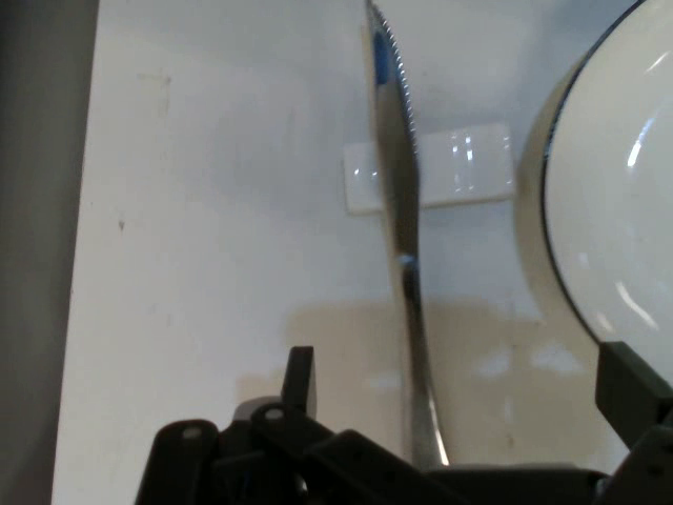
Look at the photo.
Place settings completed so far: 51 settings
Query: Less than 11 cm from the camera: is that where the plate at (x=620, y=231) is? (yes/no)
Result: No.
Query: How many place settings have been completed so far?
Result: So far, 51 settings have been completed.
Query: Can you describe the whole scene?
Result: A shiny metal knife lies across a small glossy white block on a white surface. Part of a round white dish with a dark rim is visible on the right. Black gripper fingers reach in from the bottom of the view.
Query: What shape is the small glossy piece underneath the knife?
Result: It is rectangular.
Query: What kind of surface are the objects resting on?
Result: They are resting on a flat white surface with a few small marks.
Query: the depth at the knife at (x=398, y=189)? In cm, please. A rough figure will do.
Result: 28 cm.
